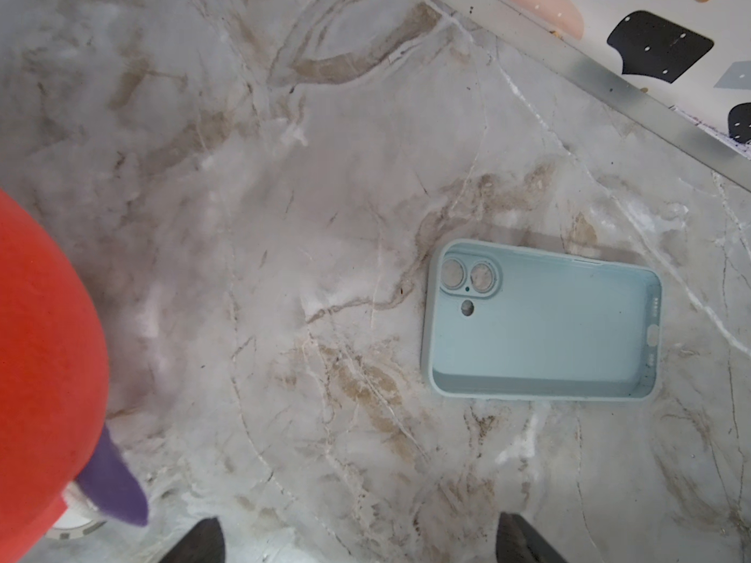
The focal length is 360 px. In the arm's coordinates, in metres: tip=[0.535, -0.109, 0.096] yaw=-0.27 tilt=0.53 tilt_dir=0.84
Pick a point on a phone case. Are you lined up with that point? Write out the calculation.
Phone case: at (542, 324)
Where the gripper would land: (313, 447)
Error right in the picture ≈ 0.128 m
Error up in the picture ≈ 0.056 m
Picture right, in the arm's axes = (cos(yaw), sin(yaw)) = (cos(-0.27), sin(-0.27)) = (0.964, -0.267)
Picture up, in the arm's axes = (-sin(yaw), cos(yaw)) = (0.267, 0.964)
Move = error right × picture right + error up × picture up = 0.128 × (0.964, -0.267) + 0.056 × (0.267, 0.964) = (0.138, 0.020) m
New position = tip + move = (0.535, -0.109) + (0.138, 0.020) = (0.673, -0.089) m
Distance to move = √(0.138² + 0.020²) = 0.139 m
Lined up (within 0.02 m)? 0.139 ≥ 0.02, so no
